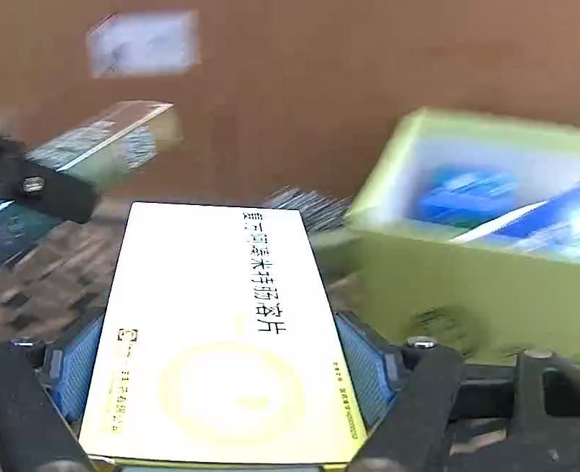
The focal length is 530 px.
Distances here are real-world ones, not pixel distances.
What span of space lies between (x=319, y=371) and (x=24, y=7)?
427 mm

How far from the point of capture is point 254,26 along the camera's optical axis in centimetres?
35.2

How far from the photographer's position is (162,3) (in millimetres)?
356

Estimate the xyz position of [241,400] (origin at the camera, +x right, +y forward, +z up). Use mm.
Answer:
(-8, 87, -28)

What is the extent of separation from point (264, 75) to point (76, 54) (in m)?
0.161

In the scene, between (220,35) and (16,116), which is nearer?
(220,35)

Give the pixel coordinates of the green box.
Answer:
(578,314)

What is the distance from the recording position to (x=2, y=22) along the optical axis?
1.292ft

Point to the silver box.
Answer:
[111,141]

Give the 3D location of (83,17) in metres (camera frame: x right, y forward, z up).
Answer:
(-0.161, 0.375, 0.172)

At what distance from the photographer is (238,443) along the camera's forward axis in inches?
3.15

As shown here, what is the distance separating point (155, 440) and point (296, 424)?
0.075 ft

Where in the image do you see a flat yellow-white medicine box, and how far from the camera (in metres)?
(219, 328), 0.102 metres

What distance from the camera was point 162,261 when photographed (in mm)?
118

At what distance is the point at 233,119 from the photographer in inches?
15.41

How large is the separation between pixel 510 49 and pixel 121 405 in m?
0.331

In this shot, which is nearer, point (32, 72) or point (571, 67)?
point (571, 67)

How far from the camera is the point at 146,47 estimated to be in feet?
1.237

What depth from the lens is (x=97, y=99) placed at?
41.0cm

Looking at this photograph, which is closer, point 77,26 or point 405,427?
point 405,427
